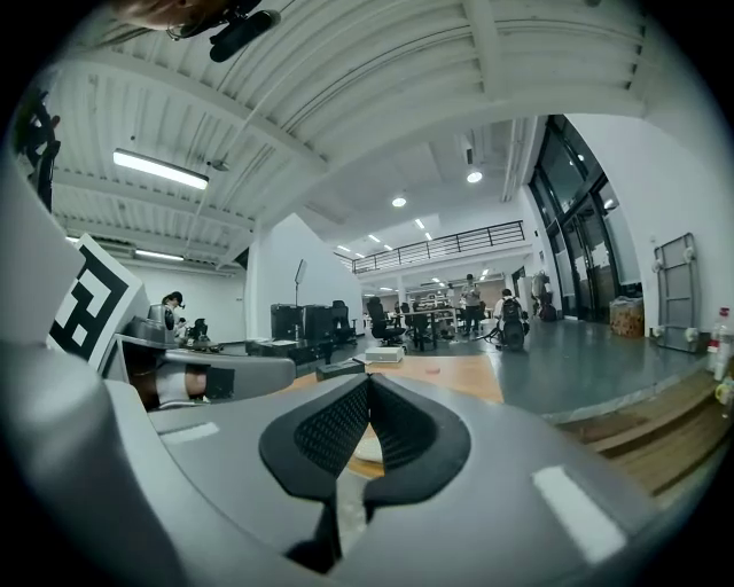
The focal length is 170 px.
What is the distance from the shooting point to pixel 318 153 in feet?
5.35

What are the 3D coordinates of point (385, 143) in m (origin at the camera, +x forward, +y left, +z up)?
(1.352, -0.153, 1.381)

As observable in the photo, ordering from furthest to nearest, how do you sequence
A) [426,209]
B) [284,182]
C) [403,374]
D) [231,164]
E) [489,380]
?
[426,209] → [284,182] → [231,164] → [403,374] → [489,380]

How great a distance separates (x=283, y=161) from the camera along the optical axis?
1.63 meters

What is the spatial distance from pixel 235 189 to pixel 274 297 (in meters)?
1.78

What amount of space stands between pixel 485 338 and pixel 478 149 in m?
5.19

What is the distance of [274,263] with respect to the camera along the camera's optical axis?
9.418 feet

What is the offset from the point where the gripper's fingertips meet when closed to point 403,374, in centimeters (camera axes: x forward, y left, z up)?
(79.6, -19.4, -42.2)

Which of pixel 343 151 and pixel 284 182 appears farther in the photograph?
pixel 284 182

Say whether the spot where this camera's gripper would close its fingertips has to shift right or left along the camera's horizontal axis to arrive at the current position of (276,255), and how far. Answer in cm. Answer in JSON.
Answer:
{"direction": "left", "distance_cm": 170.8}

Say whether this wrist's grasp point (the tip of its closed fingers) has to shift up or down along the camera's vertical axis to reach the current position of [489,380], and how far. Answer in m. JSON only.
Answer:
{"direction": "down", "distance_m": 0.360}

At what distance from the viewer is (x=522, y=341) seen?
2005 millimetres

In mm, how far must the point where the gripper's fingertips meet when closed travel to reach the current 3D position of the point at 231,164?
2603

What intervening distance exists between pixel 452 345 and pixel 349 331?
2.34 meters

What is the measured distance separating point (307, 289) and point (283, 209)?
6.297ft

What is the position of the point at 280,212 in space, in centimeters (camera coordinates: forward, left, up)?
(225.6, 130.9, 112.9)

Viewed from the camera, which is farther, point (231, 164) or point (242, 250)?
point (242, 250)

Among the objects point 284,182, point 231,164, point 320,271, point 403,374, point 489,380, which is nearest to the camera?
point 489,380

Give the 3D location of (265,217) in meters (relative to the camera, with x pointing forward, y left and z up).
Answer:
(2.414, 1.668, 1.159)

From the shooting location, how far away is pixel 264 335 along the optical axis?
233.5cm

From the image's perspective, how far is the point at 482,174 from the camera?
463.6cm

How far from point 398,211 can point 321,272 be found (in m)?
4.47

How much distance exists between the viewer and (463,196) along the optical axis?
18.980ft

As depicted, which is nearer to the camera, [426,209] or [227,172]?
[227,172]

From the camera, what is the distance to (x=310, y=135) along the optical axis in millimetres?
1386

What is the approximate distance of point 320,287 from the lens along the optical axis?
414.2 centimetres

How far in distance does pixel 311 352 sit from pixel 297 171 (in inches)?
83.29
